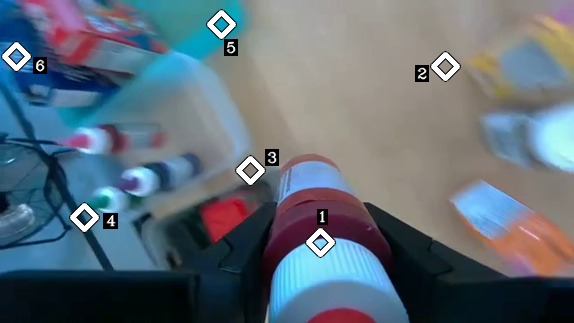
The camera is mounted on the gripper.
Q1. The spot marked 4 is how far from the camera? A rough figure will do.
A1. 158 cm

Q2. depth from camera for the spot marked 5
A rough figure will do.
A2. 30 cm

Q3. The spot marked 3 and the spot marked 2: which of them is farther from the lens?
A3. the spot marked 3

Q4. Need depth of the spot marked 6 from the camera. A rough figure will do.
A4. 26 cm

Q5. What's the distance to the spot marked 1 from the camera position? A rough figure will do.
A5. 7 cm

